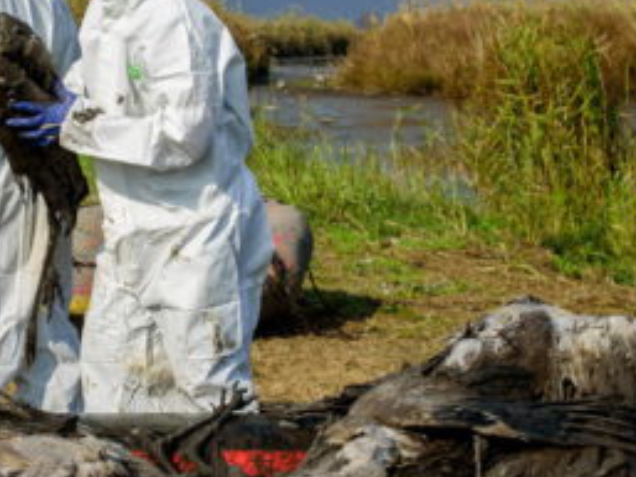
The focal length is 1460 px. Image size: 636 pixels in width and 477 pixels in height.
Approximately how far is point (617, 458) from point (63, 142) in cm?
250

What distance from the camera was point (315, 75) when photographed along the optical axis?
89.5 feet

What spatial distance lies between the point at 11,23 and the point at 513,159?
5.88 m

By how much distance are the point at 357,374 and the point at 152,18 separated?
2.75 metres

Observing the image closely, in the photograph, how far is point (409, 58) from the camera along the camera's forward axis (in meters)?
23.2

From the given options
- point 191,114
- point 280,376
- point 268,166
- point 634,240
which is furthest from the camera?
point 268,166

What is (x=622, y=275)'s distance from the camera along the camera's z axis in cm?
952

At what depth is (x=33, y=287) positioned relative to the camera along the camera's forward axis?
5.70m

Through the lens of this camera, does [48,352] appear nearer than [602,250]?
Yes

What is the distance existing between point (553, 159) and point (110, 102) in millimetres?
5715

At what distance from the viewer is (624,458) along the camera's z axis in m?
3.48

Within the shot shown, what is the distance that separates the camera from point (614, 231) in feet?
32.7

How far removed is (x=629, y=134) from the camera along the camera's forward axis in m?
10.5

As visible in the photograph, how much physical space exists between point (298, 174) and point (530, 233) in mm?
2140

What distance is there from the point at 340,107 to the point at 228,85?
16564mm

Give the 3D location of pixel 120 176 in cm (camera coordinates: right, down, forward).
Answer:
(-71, -22, 522)

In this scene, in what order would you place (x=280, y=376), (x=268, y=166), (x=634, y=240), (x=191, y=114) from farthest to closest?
1. (x=268, y=166)
2. (x=634, y=240)
3. (x=280, y=376)
4. (x=191, y=114)

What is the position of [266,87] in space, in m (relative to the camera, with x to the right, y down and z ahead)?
(-0.86, -2.49, 24.23)

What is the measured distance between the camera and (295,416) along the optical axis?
4266 millimetres

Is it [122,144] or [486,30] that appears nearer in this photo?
[122,144]

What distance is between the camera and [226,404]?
169 inches

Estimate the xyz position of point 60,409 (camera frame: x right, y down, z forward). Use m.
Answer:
(-1.03, 0.68, 5.79)

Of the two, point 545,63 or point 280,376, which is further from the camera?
point 545,63
